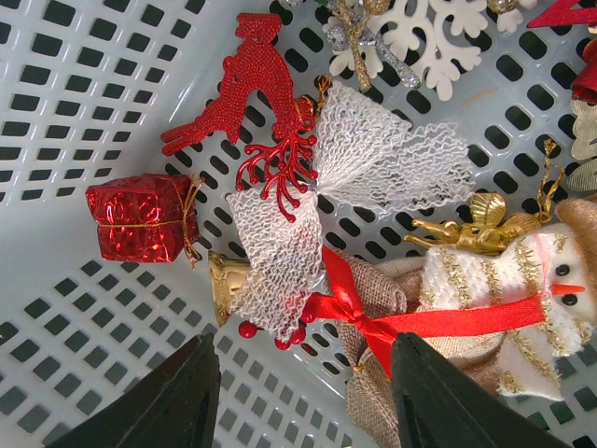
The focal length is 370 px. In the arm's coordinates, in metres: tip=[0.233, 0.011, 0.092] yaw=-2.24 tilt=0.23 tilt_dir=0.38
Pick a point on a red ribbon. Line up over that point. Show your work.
Red ribbon: pixel (342, 305)
Going straight down, the gripper lands at: (332, 259)
Gap right in the image ≈ 0.005 m
Gap up in the image ≈ -0.016 m
Image right, in the arm's axes = (cos(yaw), sin(yaw)) = (cos(-2.24), sin(-2.24)) = (-0.620, -0.784)
Image up, in the arm's axes = (-sin(yaw), cos(yaw)) = (0.784, -0.620)
Move = gap right × image right + gap up × image up = 0.005 × (-0.620, -0.784) + (-0.016) × (0.784, -0.620) = (-0.016, 0.006) m
New position = tip + move = (0.233, 0.011) + (-0.016, 0.006) = (0.217, 0.017) m
Length of the move = √((-0.016)² + 0.006²) = 0.017 m
Already lined up (within 0.02 m)? 0.017 < 0.02, so yes
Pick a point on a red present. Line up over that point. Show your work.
Red present: pixel (144, 214)
Going straight down, the gripper lands at: (332, 259)
Gap right in the image ≈ -0.075 m
Gap up in the image ≈ 0.020 m
Image right, in the arm's axes = (cos(yaw), sin(yaw)) = (cos(-2.24), sin(-2.24)) = (-0.620, -0.784)
Image up, in the arm's axes = (-sin(yaw), cos(yaw)) = (0.784, -0.620)
Move = gap right × image right + gap up × image up = -0.075 × (-0.620, -0.784) + 0.020 × (0.784, -0.620) = (0.062, 0.046) m
New position = tip + move = (0.233, 0.011) + (0.062, 0.046) = (0.295, 0.057) m
Length of the move = √(0.062² + 0.046²) = 0.077 m
Already lined up (within 0.02 m)? 0.077 ≥ 0.02, so no
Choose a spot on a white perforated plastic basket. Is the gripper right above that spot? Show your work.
White perforated plastic basket: pixel (100, 75)
Going straight down, the gripper lands at: (332, 259)
Gap right in the image ≈ -0.080 m
Gap up in the image ≈ 0.072 m
Image right, in the arm's axes = (cos(yaw), sin(yaw)) = (cos(-2.24), sin(-2.24)) = (-0.620, -0.784)
Image up, in the arm's axes = (-sin(yaw), cos(yaw)) = (0.784, -0.620)
Move = gap right × image right + gap up × image up = -0.080 × (-0.620, -0.784) + 0.072 × (0.784, -0.620) = (0.106, 0.018) m
New position = tip + move = (0.233, 0.011) + (0.106, 0.018) = (0.339, 0.029) m
Length of the move = √(0.106² + 0.018²) = 0.108 m
Lined up (within 0.02 m)? 0.108 ≥ 0.02, so no
